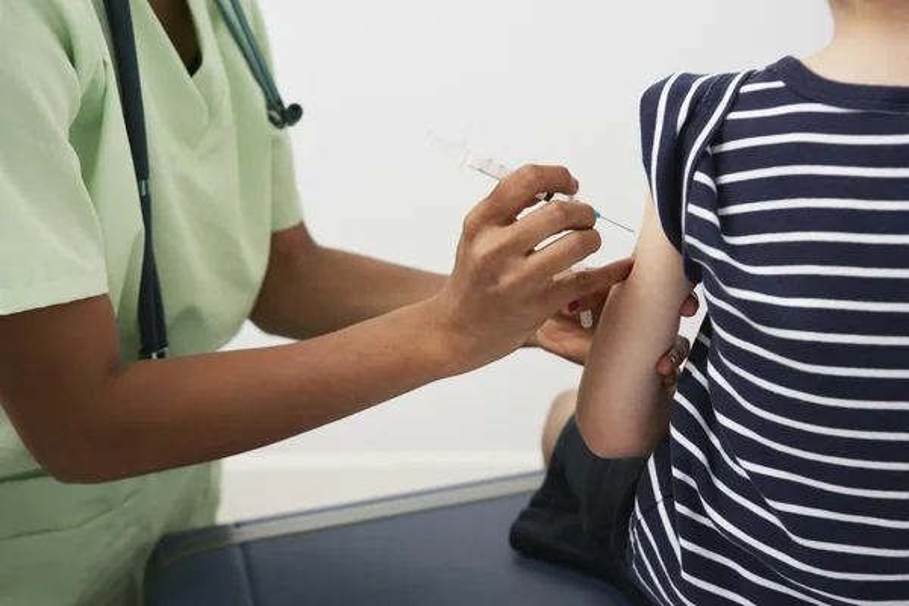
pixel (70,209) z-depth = 32.3 in
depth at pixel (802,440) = 30.6 in
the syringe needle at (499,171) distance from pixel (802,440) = 9.7 in
